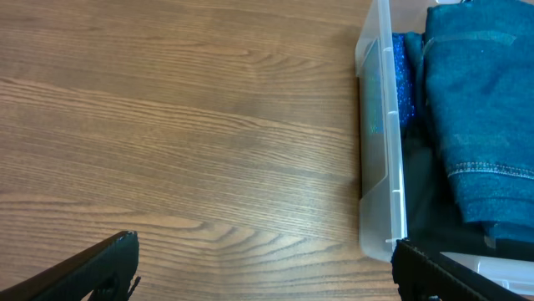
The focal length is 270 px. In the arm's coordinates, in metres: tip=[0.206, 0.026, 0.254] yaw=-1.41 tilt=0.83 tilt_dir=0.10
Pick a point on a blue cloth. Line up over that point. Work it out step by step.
Blue cloth: pixel (473, 65)
Spot straight below the gripper: (253, 253)
Offset right in the image: about 0.255 m
Offset up in the image: about 0.208 m
Image right, in the arm's axes = (cos(yaw), sin(yaw)) = (cos(-1.41), sin(-1.41)) = (0.160, -0.987)
Image up, in the arm's axes = (-sin(yaw), cos(yaw)) = (0.987, 0.160)
Move = offset right * image right + offset up * image up = 0.255 * (0.160, -0.987) + 0.208 * (0.987, 0.160) = (0.246, -0.218) m
New position = tip + move = (0.206, 0.026) + (0.246, -0.218) = (0.452, -0.192) m
Length of the move = sqrt(0.246^2 + (-0.218)^2) = 0.329 m
Already lined up (within 0.02 m)? 0.329 >= 0.02, so no
